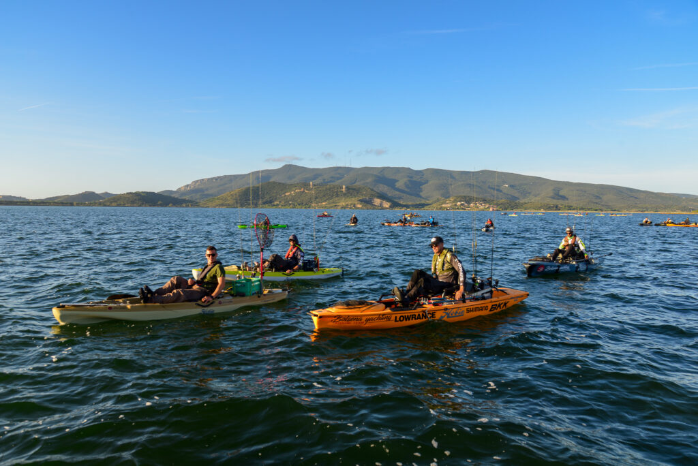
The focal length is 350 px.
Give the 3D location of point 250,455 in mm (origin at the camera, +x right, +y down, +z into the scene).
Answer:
(-1686, 3810, 5945)

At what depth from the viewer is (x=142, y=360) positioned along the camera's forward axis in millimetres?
9664

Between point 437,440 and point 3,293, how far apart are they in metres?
19.6

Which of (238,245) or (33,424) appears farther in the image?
(238,245)

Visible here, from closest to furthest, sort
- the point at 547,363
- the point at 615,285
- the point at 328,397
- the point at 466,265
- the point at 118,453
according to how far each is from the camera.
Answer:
the point at 118,453 → the point at 328,397 → the point at 547,363 → the point at 615,285 → the point at 466,265

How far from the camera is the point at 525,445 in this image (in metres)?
6.40

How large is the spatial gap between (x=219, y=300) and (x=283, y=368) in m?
5.61

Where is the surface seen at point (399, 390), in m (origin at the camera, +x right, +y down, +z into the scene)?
(1.21, 3.82, 8.41)

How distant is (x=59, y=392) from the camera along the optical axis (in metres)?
7.96

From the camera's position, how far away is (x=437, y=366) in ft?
32.2

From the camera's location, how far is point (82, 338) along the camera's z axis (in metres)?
11.1

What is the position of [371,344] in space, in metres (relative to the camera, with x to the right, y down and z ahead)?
(0.74, 3.64, 11.33)

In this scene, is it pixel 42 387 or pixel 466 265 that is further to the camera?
pixel 466 265

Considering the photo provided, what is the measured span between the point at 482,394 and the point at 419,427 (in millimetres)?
2252

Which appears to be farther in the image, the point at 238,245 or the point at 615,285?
the point at 238,245

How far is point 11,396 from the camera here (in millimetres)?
7695

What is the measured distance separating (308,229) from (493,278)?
4602 centimetres

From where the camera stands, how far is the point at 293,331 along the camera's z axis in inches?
486

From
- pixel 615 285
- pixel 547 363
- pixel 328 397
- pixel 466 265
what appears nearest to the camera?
pixel 328 397

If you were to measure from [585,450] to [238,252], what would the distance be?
2942cm

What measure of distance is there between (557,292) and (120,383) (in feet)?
64.6

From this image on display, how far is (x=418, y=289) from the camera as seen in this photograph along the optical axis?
13.2 metres

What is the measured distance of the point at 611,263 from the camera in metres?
28.0
